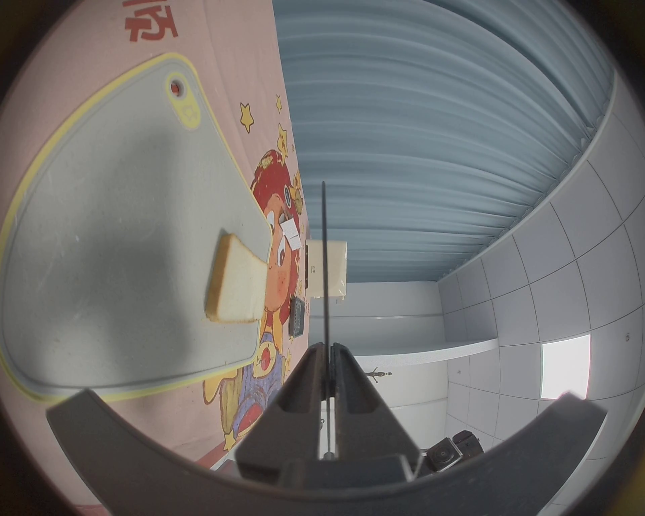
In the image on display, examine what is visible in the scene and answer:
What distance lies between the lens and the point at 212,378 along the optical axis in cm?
12.0

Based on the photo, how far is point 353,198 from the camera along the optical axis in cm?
127.2

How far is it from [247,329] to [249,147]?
0.221 m

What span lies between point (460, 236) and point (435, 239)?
304 mm

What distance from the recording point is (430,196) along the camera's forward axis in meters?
1.176

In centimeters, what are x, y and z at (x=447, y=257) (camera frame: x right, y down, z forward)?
(171.9, -0.6, 208.5)

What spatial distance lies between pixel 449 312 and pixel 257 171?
3.455 meters

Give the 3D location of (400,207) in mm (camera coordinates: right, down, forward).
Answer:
(635, -410, 1315)

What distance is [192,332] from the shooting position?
0.103 m

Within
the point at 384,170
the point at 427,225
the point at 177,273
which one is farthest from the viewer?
the point at 427,225

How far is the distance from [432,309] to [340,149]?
311.1 centimetres

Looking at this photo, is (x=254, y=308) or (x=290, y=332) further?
(x=290, y=332)

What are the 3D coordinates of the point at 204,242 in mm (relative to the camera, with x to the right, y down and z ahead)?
(-92, -12, 121)

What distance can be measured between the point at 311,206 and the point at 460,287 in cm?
264.5

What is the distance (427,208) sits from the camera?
4.280 feet

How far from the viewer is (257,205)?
0.216 metres

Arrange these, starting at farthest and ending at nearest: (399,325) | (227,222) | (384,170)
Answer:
(399,325) > (384,170) > (227,222)

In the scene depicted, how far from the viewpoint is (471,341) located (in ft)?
5.483

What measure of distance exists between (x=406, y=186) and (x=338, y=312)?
2280 mm

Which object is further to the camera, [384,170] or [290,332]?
[384,170]

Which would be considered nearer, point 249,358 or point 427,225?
point 249,358

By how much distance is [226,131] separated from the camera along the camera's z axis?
13.1 centimetres

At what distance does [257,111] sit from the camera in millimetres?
189
